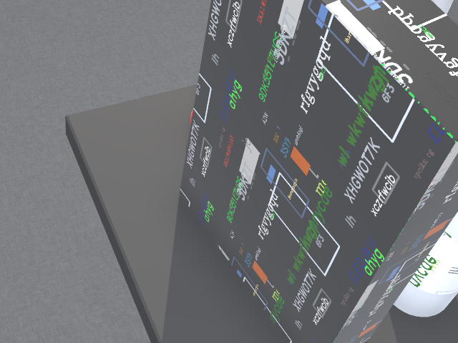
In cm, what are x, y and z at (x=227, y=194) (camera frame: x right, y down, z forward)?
(-0.1, 1.7, 59.3)

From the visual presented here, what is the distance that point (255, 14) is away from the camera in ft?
1.514

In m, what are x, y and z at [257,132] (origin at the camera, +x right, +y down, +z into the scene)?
(0.018, -0.025, 0.517)

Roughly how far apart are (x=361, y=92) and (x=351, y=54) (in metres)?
0.020

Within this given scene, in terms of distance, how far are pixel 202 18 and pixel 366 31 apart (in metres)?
1.402

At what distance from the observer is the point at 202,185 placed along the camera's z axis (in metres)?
0.625

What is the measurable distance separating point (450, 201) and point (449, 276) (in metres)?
0.161

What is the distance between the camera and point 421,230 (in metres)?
0.451

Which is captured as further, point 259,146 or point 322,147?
point 259,146

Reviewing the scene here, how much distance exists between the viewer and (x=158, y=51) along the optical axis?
66.53 inches

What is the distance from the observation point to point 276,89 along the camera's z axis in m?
0.475

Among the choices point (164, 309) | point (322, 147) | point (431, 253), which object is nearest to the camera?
point (322, 147)

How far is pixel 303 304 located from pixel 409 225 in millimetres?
155

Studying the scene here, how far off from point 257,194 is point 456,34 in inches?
7.69

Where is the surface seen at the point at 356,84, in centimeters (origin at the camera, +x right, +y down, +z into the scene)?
(6.5, -4.5, 40.8)

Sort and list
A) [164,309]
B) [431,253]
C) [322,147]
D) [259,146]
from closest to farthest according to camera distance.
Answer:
[322,147]
[259,146]
[431,253]
[164,309]

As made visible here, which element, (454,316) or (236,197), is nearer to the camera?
(236,197)

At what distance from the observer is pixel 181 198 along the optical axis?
673mm

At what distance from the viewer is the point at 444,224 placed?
0.473m

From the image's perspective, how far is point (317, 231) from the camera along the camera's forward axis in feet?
1.648

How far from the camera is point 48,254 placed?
1377 millimetres

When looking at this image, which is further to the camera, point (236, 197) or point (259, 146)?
point (236, 197)

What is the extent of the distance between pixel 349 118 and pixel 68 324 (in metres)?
0.982
